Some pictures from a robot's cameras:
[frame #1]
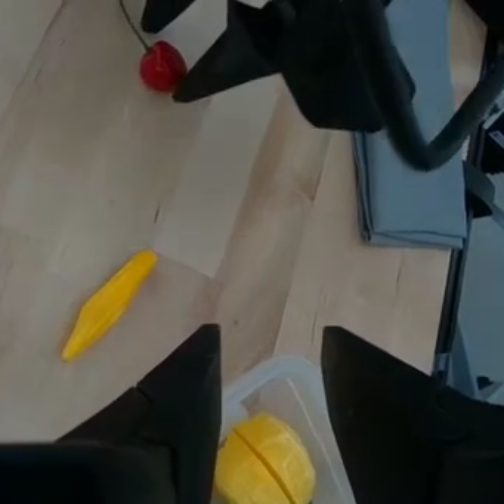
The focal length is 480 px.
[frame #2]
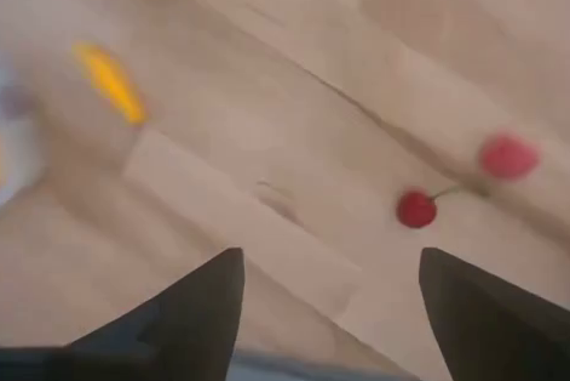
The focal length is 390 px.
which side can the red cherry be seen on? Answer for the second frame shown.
right
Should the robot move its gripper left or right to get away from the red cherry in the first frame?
right
